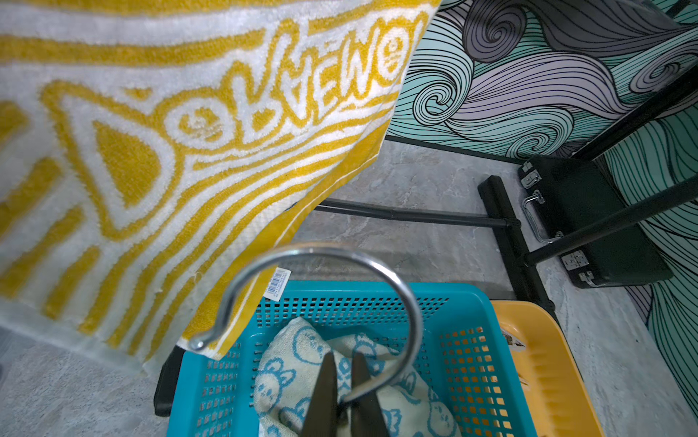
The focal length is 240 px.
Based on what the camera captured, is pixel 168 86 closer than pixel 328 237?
Yes

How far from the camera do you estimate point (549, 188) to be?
55.2cm

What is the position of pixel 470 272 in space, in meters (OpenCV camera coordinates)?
(0.241, 0.088, 0.467)

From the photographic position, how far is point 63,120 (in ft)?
0.264

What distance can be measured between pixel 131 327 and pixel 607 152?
975 mm

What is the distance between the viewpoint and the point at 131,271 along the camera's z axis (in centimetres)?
11.7

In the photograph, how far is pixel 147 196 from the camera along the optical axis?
0.384 ft

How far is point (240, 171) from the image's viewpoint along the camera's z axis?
162mm

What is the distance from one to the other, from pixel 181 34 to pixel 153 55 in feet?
0.039

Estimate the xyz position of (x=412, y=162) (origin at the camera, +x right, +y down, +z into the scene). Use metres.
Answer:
(0.157, -0.129, 0.564)

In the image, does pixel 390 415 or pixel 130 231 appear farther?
pixel 390 415

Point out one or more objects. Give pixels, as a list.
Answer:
- metal hook [377, 261]

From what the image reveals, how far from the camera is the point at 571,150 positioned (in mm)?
687

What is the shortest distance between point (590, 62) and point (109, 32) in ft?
2.471

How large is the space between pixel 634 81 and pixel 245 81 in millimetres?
822

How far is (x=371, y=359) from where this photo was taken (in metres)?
0.320

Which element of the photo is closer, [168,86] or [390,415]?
[168,86]

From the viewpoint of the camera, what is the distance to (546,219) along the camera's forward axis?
1.828 feet
